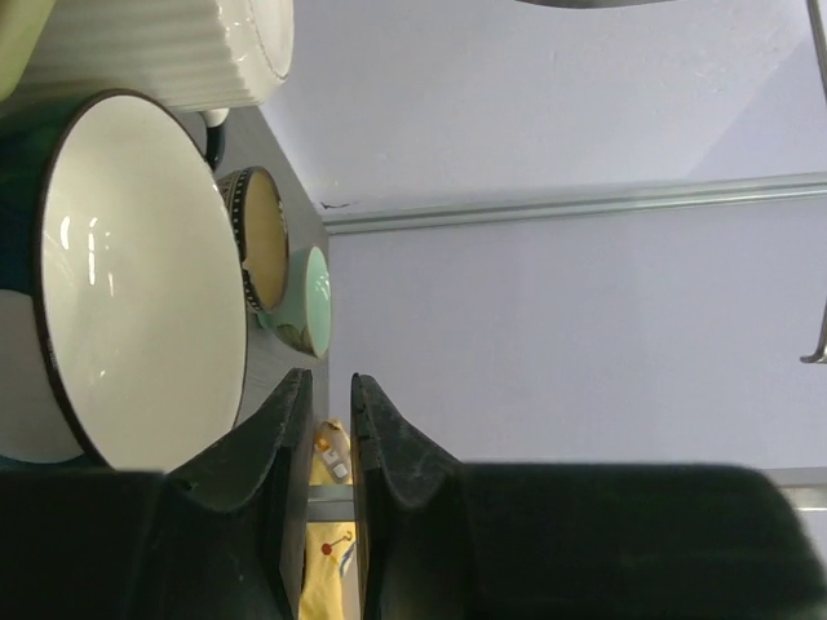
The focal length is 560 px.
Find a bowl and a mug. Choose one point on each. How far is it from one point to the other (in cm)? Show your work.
Bowl: at (29, 200), depth ≈ 11.0 cm
Mug: at (248, 187), depth ≈ 41.2 cm
Gap in the image plane ≈ 7.1 cm
Depth gap = 41.2 - 11.0 = 30.2 cm
Straight-line distance = √(gap in the image plane² + depth gap²) = √(7.1² + 30.2²) = 31.0 cm
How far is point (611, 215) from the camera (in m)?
0.91
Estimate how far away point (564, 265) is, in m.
0.91
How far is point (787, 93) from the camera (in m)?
0.66
